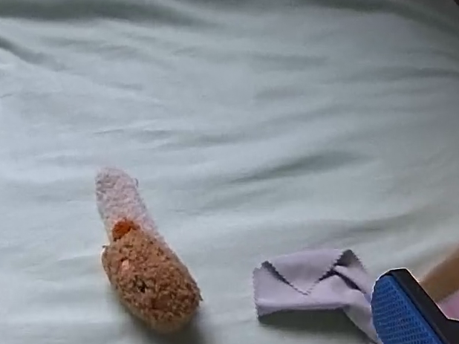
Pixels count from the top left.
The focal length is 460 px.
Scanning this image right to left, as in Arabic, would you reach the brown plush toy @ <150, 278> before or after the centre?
after
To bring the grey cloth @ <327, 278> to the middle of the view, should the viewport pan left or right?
right
